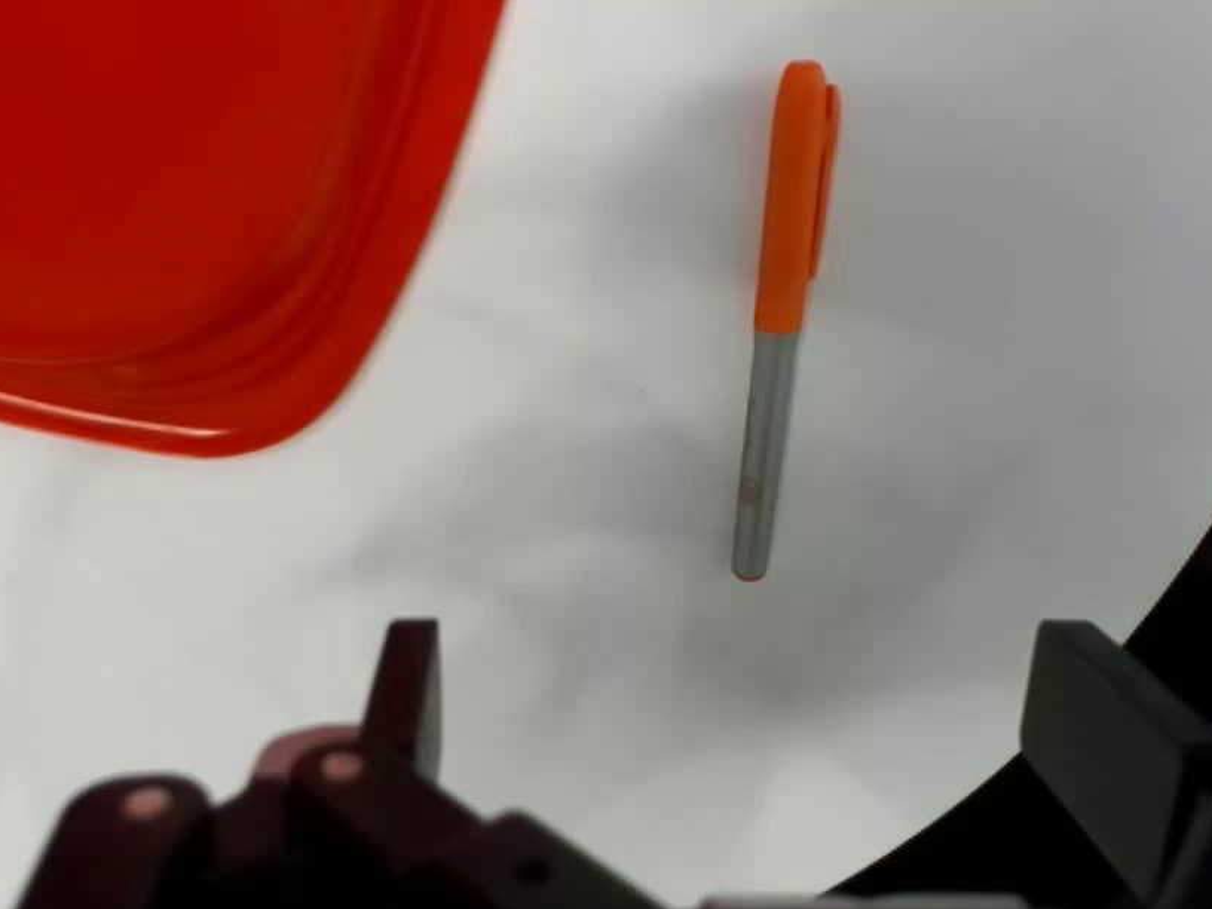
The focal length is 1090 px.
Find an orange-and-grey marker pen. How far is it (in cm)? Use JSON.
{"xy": [810, 98], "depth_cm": 25.6}
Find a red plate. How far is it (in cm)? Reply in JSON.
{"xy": [58, 210], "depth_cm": 27.3}
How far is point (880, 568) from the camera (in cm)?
32.8
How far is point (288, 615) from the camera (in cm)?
34.1
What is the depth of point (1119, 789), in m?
0.14
